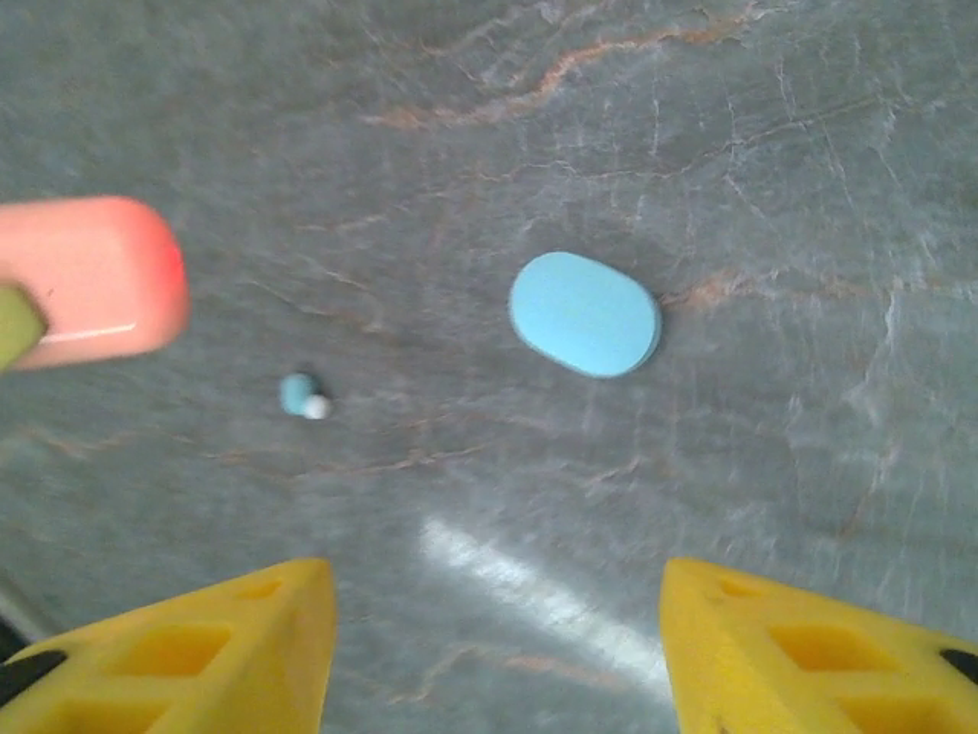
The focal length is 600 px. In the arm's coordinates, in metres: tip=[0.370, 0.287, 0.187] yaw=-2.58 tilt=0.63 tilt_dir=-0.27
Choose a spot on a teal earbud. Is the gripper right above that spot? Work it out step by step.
Teal earbud: at (303, 395)
Where the gripper would land: (677, 449)
Error right in the image ≈ -0.183 m
Error up in the image ≈ 0.019 m
Image right, in the arm's axes = (cos(yaw), sin(yaw)) = (cos(-2.58), sin(-2.58)) = (-0.846, -0.533)
Image up, in the arm's axes = (-sin(yaw), cos(yaw)) = (0.533, -0.846)
Move = error right · image right + error up · image up = -0.183 · (-0.846, -0.533) + 0.019 · (0.533, -0.846) = (0.165, 0.081) m
Goal = tip + move = (0.370, 0.287) + (0.165, 0.081) = (0.535, 0.368) m
Length of the move = √(0.165² + 0.081²) = 0.184 m
Lined up (within 0.02 m)? 0.184 ≥ 0.02, so no
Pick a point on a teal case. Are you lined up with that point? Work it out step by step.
Teal case: at (584, 314)
Where the gripper would land: (677, 449)
Error right in the image ≈ -0.030 m
Error up in the image ≈ 0.053 m
Image right, in the arm's axes = (cos(yaw), sin(yaw)) = (cos(-2.58), sin(-2.58)) = (-0.846, -0.533)
Image up, in the arm's axes = (-sin(yaw), cos(yaw)) = (0.533, -0.846)
Move = error right · image right + error up · image up = -0.030 · (-0.846, -0.533) + 0.053 · (0.533, -0.846) = (0.054, -0.029) m
Goal = tip + move = (0.370, 0.287) + (0.054, -0.029) = (0.424, 0.258) m
Length of the move = √(0.054² + (-0.029)²) = 0.061 m
Lined up (within 0.02 m)? 0.061 ≥ 0.02, so no
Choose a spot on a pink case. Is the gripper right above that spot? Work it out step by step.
Pink case: at (92, 279)
Where the gripper would land: (677, 449)
Error right in the image ≈ -0.125 m
Error up in the image ≈ 0.059 m
Image right, in the arm's axes = (cos(yaw), sin(yaw)) = (cos(-2.58), sin(-2.58)) = (-0.846, -0.533)
Image up, in the arm's axes = (-sin(yaw), cos(yaw)) = (0.533, -0.846)
Move = error right · image right + error up · image up = -0.125 · (-0.846, -0.533) + 0.059 · (0.533, -0.846) = (0.137, 0.017) m
Goal = tip + move = (0.370, 0.287) + (0.137, 0.017) = (0.507, 0.304) m
Length of the move = √(0.137² + 0.017²) = 0.138 m
Lined up (within 0.02 m)? 0.138 ≥ 0.02, so no
